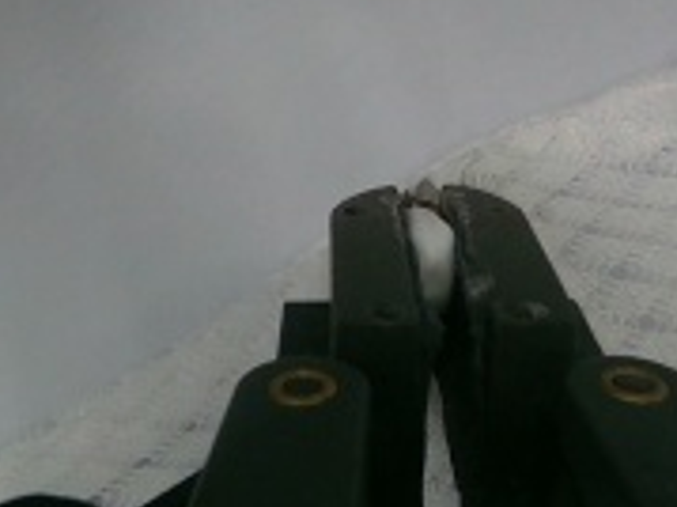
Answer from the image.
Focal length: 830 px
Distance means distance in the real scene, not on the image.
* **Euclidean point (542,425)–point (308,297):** 3.7 centimetres
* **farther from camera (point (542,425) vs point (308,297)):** point (308,297)
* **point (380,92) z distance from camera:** 12.9 centimetres
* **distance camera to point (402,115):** 12.7 centimetres
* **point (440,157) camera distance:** 12.2 centimetres
